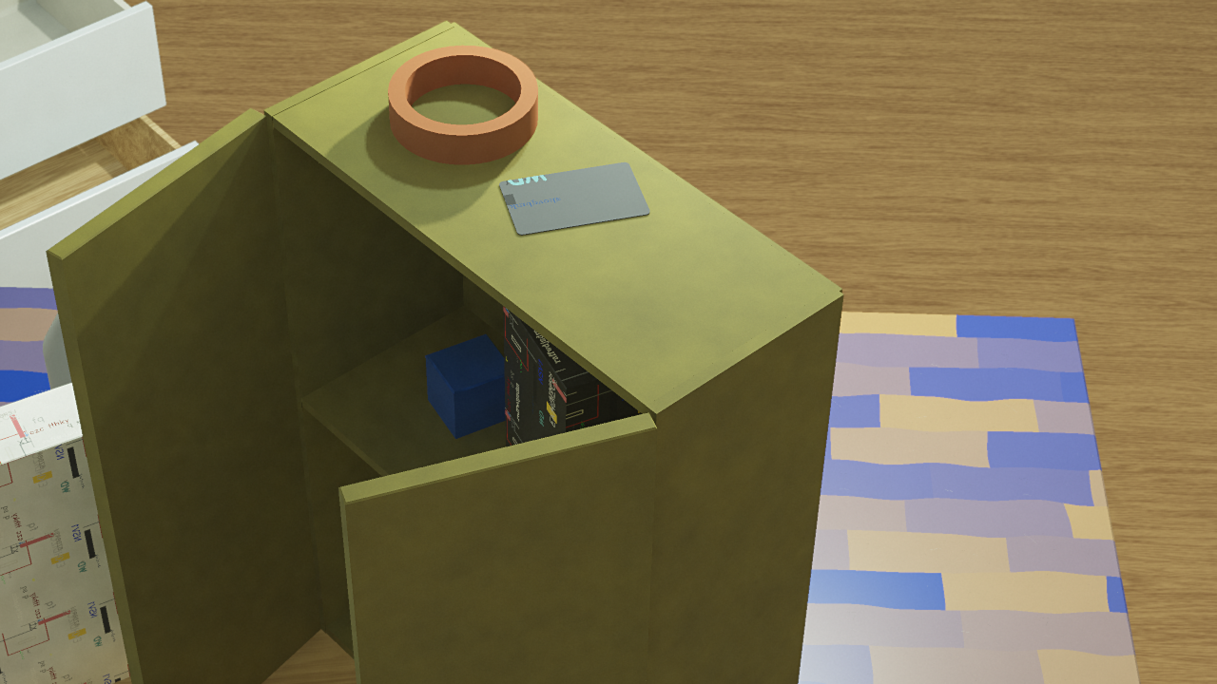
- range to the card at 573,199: 145 cm.
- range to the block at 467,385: 163 cm.
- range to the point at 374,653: 134 cm.
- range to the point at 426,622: 134 cm.
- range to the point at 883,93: 380 cm.
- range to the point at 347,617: 186 cm.
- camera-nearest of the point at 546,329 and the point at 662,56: The point at 546,329.
